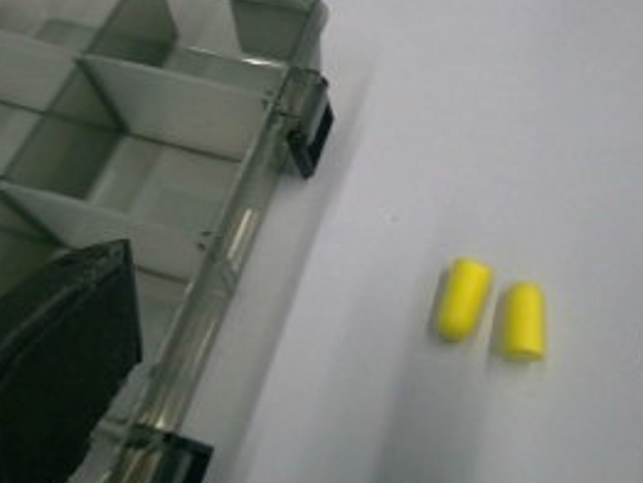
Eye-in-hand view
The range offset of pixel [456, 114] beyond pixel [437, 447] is 4.8 centimetres.
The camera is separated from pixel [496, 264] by 18.1 centimetres.
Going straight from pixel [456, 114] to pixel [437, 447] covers 12.3 centimetres.
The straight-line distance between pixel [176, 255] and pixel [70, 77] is 6.7 centimetres.
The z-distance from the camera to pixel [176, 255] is 15.9 centimetres.
